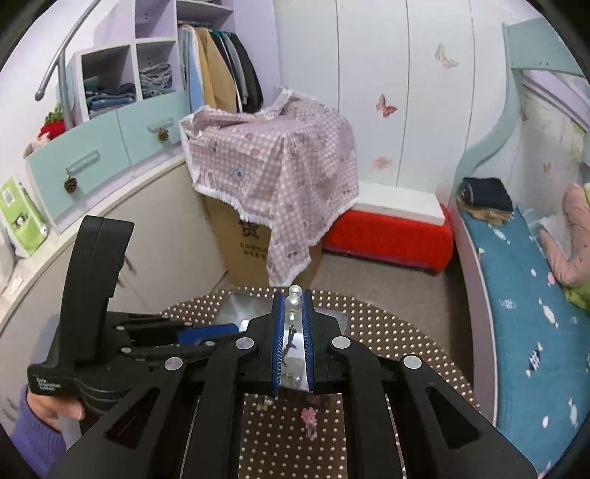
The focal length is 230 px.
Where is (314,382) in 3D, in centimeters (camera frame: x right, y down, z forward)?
(0.8, 4.5, 6.6)

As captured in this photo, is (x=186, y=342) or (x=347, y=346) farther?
(x=186, y=342)

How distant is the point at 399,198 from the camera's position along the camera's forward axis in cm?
118.1

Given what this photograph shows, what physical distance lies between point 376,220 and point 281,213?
0.63 m

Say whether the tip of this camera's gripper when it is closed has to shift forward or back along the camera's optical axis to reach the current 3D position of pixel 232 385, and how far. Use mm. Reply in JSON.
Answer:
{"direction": "back", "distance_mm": 71}

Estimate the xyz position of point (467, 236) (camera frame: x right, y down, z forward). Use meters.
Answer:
(0.882, -0.045, 0.889)

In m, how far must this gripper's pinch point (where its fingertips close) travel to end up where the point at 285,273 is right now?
0.67

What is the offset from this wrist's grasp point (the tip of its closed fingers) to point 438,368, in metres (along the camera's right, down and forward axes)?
(0.190, 0.123, 0.087)

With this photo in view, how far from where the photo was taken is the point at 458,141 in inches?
38.19

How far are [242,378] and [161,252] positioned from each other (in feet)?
2.94

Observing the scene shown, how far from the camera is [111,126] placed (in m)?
0.53

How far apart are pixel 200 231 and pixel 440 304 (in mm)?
1324

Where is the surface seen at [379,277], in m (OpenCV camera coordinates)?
(0.517, 0.188, 1.251)

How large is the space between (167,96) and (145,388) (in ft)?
3.46

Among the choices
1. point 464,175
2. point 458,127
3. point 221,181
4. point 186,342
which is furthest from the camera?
point 464,175

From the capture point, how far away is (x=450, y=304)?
1.03 metres

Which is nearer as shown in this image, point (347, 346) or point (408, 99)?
point (347, 346)

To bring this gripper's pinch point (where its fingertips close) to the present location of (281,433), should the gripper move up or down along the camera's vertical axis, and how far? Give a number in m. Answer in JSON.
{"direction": "down", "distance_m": 0.170}

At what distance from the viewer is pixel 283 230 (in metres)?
0.75

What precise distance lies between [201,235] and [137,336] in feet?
3.08

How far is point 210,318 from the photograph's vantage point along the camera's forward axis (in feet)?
1.03

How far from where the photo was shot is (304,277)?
1.15 meters

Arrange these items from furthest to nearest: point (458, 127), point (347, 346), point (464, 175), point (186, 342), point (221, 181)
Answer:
point (464, 175) > point (458, 127) > point (221, 181) > point (186, 342) > point (347, 346)

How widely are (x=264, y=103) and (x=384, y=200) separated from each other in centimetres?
91.7

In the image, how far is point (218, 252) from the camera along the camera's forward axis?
1171 mm

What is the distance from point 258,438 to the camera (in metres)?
0.18
